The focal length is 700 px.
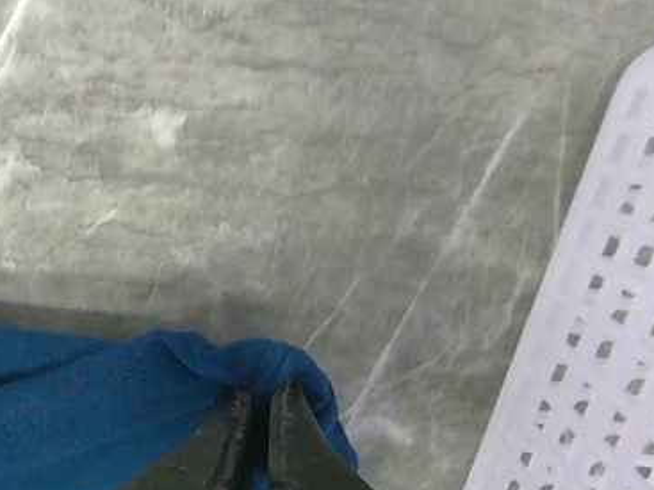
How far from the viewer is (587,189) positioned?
0.616ft

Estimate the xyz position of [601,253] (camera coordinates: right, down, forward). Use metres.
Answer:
(0.065, 0.002, 0.171)

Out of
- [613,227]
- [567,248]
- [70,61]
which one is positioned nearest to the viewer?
[70,61]

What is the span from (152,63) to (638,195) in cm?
11.2

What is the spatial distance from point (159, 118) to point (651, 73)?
0.115 metres

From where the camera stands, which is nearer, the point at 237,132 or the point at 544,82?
the point at 237,132

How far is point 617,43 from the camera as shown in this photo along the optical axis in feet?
0.615

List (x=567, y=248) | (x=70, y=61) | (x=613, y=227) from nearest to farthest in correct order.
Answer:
(x=70, y=61), (x=613, y=227), (x=567, y=248)

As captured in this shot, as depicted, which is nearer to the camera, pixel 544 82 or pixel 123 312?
pixel 123 312

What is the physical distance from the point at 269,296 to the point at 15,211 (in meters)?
0.062

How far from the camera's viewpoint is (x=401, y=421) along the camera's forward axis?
0.197m

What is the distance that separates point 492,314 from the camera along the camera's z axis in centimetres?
19.7

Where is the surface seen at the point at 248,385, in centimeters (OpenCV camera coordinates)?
(-1.7, 3.0, 14.5)

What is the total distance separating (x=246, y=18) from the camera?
155 millimetres

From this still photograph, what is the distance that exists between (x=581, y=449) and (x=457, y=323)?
0.050m

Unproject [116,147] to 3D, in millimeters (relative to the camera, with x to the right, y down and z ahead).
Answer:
(-46, -21, 153)

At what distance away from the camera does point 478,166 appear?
18.3cm

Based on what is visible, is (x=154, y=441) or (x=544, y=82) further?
(x=544, y=82)

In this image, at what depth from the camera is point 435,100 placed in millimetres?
175

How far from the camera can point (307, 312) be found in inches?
7.02

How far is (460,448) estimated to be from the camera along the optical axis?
20.6 centimetres

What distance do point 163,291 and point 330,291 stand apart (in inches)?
1.66

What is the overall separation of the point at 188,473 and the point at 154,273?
8.1cm
